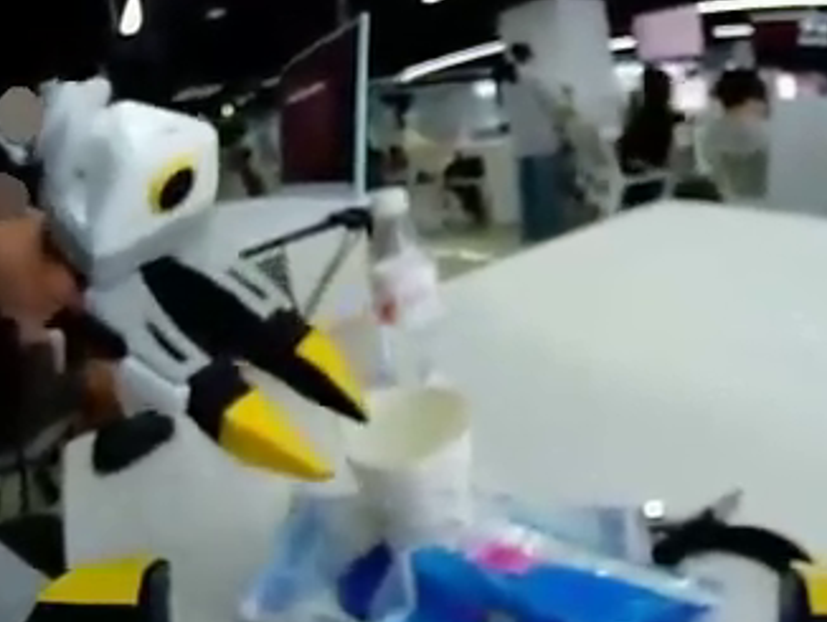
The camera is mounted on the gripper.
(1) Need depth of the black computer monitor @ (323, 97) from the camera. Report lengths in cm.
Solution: about 70.2 centimeters
